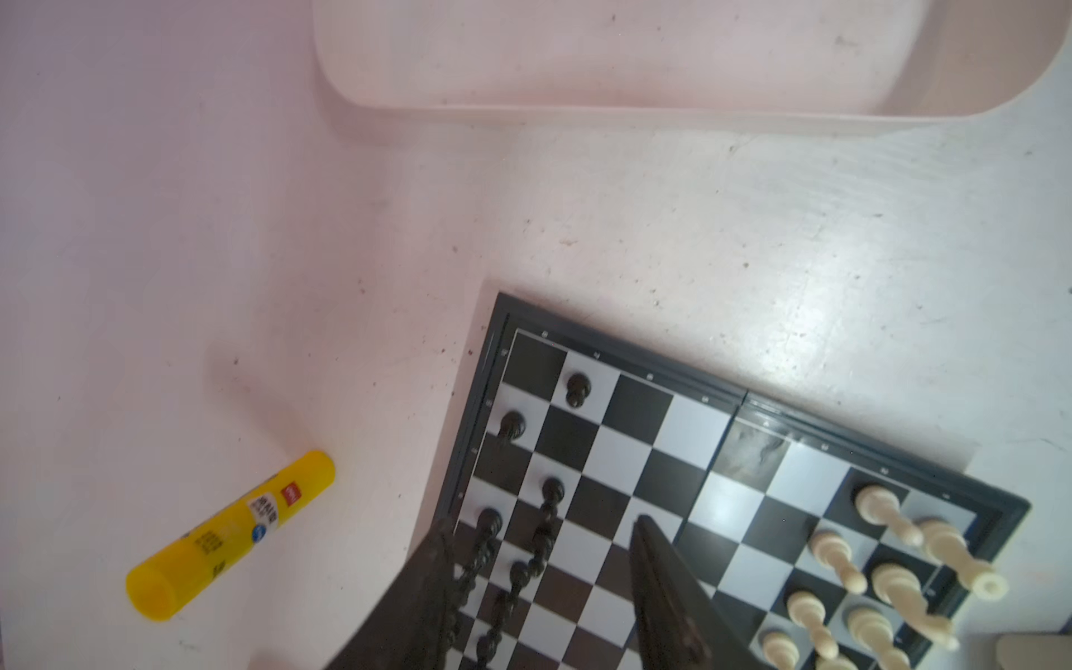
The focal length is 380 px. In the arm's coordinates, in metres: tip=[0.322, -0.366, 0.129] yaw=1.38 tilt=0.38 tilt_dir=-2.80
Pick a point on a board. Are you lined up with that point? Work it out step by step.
Board: at (638, 441)
Spot straight below the gripper: (575, 409)
Error right in the picture ≈ 0.031 m
Error up in the picture ≈ -0.014 m
Picture right, in the arm's axes = (cos(yaw), sin(yaw)) = (cos(1.38), sin(1.38)) = (0.190, 0.982)
Picture up, in the arm's axes = (-sin(yaw), cos(yaw)) = (-0.982, 0.190)
Move = error right × picture right + error up × picture up = 0.031 × (0.190, 0.982) + (-0.014) × (-0.982, 0.190) = (0.020, 0.028) m
New position = tip + move = (0.322, -0.366) + (0.020, 0.028) = (0.342, -0.338) m
Distance to move = √(0.020² + 0.028²) = 0.034 m
Lined up (within 0.02 m)? 0.034 ≥ 0.02, so no
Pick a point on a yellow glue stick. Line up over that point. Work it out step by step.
Yellow glue stick: at (232, 536)
Spot straight below the gripper: (575, 409)
Error right in the picture ≈ -0.162 m
Error up in the picture ≈ -0.054 m
Picture right, in the arm's axes = (cos(yaw), sin(yaw)) = (cos(1.38), sin(1.38)) = (0.190, 0.982)
Picture up, in the arm's axes = (-sin(yaw), cos(yaw)) = (-0.982, 0.190)
Move = error right × picture right + error up × picture up = -0.162 × (0.190, 0.982) + (-0.054) × (-0.982, 0.190) = (0.022, -0.169) m
New position = tip + move = (0.322, -0.366) + (0.022, -0.169) = (0.344, -0.535) m
Distance to move = √(0.022² + (-0.169)²) = 0.170 m
Already lined up (within 0.02 m)? 0.170 ≥ 0.02, so no
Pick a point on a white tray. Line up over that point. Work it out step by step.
White tray: at (638, 57)
Spot straight below the gripper: (575, 409)
Error right in the picture ≈ 0.027 m
Error up in the picture ≈ 0.156 m
Picture right, in the arm's axes = (cos(yaw), sin(yaw)) = (cos(1.38), sin(1.38)) = (0.190, 0.982)
Picture up, in the arm's axes = (-sin(yaw), cos(yaw)) = (-0.982, 0.190)
Move = error right × picture right + error up × picture up = 0.027 × (0.190, 0.982) + 0.156 × (-0.982, 0.190) = (-0.148, 0.056) m
New position = tip + move = (0.322, -0.366) + (-0.148, 0.056) = (0.174, -0.310) m
Distance to move = √((-0.148)² + 0.056²) = 0.158 m
Already lined up (within 0.02 m)? 0.158 ≥ 0.02, so no
